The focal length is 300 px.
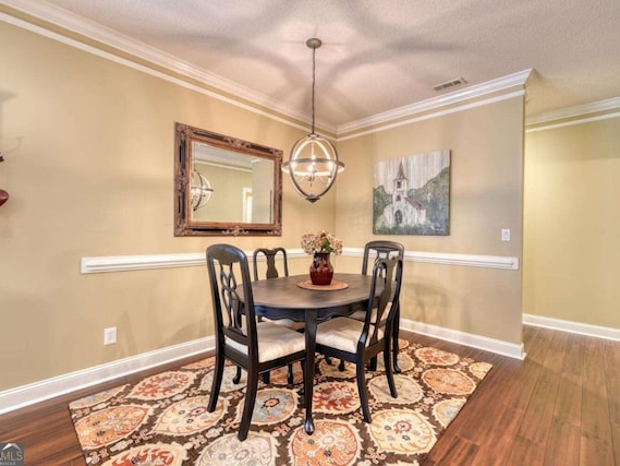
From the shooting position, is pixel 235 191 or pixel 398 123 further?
pixel 398 123

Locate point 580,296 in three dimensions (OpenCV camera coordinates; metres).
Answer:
(3.21, 0.75, 3.69)

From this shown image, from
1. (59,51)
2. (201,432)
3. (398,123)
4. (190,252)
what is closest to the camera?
(201,432)

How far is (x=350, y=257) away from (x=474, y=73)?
8.44ft

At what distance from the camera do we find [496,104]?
3.13m

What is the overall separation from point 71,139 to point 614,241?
539 centimetres

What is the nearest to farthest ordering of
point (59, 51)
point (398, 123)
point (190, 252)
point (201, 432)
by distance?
1. point (201, 432)
2. point (59, 51)
3. point (190, 252)
4. point (398, 123)

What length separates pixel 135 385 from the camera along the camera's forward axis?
2.28 m

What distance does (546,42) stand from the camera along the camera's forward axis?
7.98ft

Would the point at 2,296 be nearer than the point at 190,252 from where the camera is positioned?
Yes

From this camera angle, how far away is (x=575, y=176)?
3726 mm

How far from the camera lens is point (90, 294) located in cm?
229

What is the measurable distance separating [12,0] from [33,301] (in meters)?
1.98

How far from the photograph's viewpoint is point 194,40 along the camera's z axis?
2.45m

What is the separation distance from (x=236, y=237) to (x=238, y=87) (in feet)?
5.20

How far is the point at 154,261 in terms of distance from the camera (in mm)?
2623

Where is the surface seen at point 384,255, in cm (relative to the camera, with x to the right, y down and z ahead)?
(83, 26, 346)

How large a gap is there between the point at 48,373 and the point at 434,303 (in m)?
3.61

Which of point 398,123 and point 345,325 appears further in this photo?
point 398,123

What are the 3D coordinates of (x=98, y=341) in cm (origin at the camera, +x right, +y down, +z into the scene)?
(-166, 84, 233)

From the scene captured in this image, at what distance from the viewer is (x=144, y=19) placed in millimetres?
2193

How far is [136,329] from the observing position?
2535mm

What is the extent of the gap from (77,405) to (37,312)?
2.26ft
